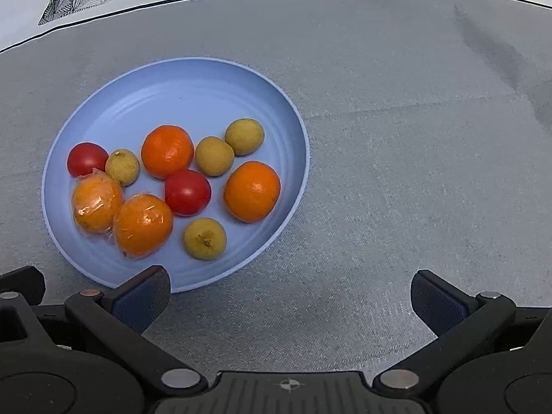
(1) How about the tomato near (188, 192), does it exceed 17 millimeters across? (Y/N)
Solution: Y.
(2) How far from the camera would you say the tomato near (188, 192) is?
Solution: About 234 millimeters from the camera.
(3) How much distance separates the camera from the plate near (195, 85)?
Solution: Estimated at 301 millimeters.
